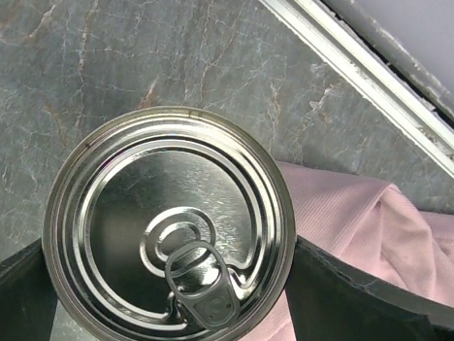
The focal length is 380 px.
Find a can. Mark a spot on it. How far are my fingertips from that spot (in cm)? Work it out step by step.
Where the fingertips would meet: pixel (172, 247), depth ≈ 14.9 cm
Can: pixel (170, 234), depth ≈ 12.7 cm
Ahead = object depth - fingertip depth = 12.7 - 14.9 = -2.2 cm
Right of the fingertips ≈ -0.1 cm
Down from the fingertips ≈ -0.7 cm
Total distance = √(ahead² + right² + down²) = √((-2.2)² + (-0.1)² + (-0.7)²) = 2.3 cm
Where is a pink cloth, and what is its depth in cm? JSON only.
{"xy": [431, 254], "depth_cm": 25.5}
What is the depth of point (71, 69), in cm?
24.8
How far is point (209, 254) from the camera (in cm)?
12.9
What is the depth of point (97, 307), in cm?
12.4
